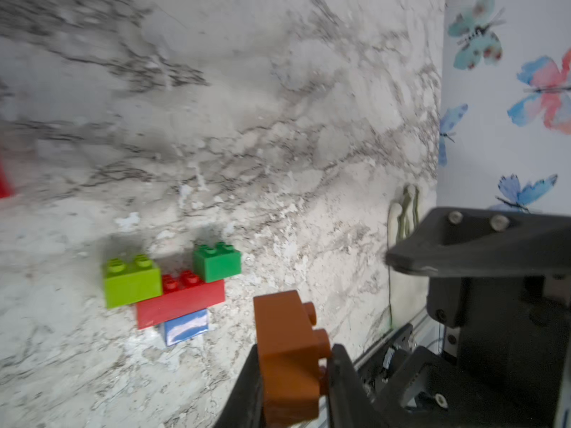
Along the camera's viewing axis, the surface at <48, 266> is 6 inches out.
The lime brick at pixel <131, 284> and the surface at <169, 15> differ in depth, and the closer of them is the lime brick at pixel <131, 284>.
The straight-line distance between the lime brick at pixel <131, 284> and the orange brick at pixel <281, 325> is 5 inches.
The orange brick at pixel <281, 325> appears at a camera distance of 3 inches.
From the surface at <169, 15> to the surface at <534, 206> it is 29 inches.
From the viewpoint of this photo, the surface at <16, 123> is 6 inches away.
